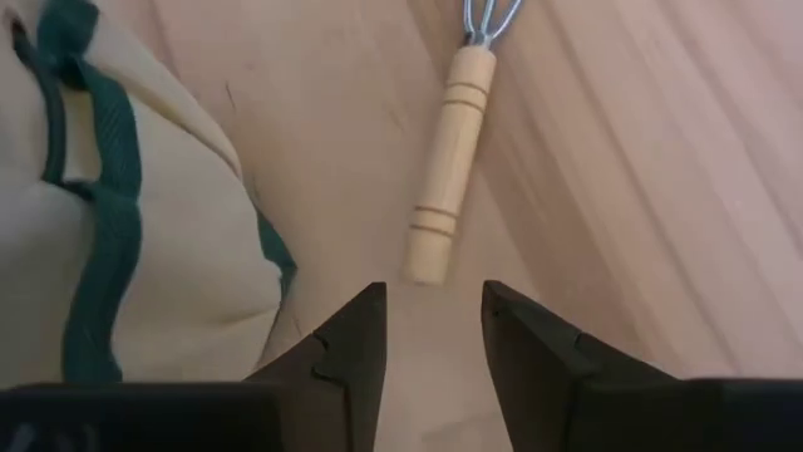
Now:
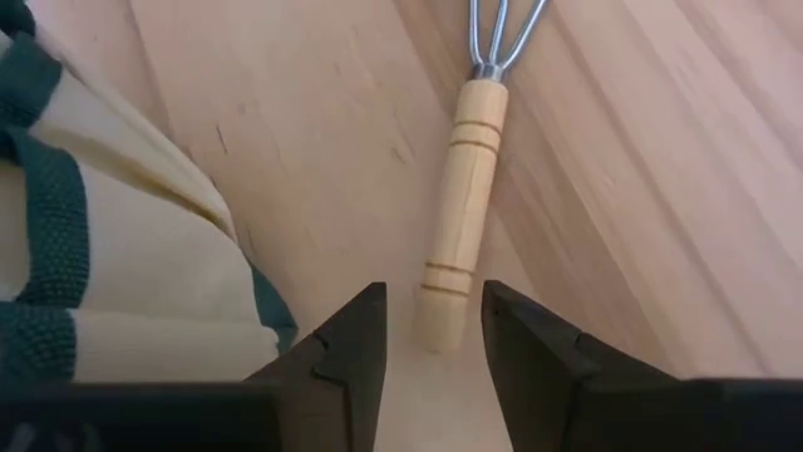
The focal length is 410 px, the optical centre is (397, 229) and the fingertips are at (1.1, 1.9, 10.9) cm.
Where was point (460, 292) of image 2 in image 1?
[445, 232]
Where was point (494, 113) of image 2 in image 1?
[484, 78]
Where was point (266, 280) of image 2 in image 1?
[269, 222]
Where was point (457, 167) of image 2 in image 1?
[448, 123]
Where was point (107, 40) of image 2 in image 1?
out of view
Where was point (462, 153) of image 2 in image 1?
[453, 111]
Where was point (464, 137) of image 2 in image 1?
[456, 97]
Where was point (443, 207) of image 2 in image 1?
[434, 158]
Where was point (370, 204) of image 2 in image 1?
[367, 155]
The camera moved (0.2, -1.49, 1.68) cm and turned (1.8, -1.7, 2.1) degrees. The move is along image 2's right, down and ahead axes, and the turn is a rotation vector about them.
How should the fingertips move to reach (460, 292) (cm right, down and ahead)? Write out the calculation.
Same point in image 1: (445, 232)
Lens distortion: small
Without the rotation = (445, 232) rotated by (-1.8, 1.7, -2.1) degrees = (458, 243)
Parallax in y = 243 - 292 = -49 px
Pixels from centre = 243 - 229 = 14 px
Depth = (focal length · move down - pixels from centre · move ahead) / parallax = (410 · (-1.49) - 14 · 1.68) / (-49) = (-610.9 - 23.52) / (-49) = -634.42 / (-49) = 12.9 cm
Right of the camera = (x - centre x) · depth / focal length = (460 - 397) · 12.9 / 410 = 2.0 cm
Down from the camera = (y - centre y) · depth / focal length = (292 - 229) · 12.9 / 410 = 2.0 cm
Offset = (right, down, depth) - fingertips = (2.0, 2.0, 12.9) - (1.1, 1.9, 10.9) = (0.9, 0.1, 2.0) cm
Would closing now pinch that exact spot? no
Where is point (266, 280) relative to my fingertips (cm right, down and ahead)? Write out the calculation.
Same point in image 1: (269, 222)
Lens distortion: small
Without the rotation = (269, 222) rotated by (-1.8, 1.7, -2.1) degrees = (282, 239)
Parallax in y = 239 - 280 = -41 px
Pixels from centre = 239 - 229 = 10 px
Depth = (focal length · move down - pixels from centre · move ahead) / parallax = (410 · (-1.49) - 10 · 1.68) / (-41) = (-610.9 - 16.8) / (-41) = -627.7 / (-41) = 15.3 cm
Right of the camera = (x - centre x) · depth / focal length = (266 - 397) · 15.3 / 410 = -4.9 cm
Down from the camera = (y - centre y) · depth / focal length = (280 - 229) · 15.3 / 410 = 1.9 cm
Offset = (right, down, depth) - fingertips = (-4.9, 1.9, 15.3) - (1.1, 1.9, 10.9) = (-6.0, 0.0, 4.4) cm
Would closing now pinch that exact spot? no
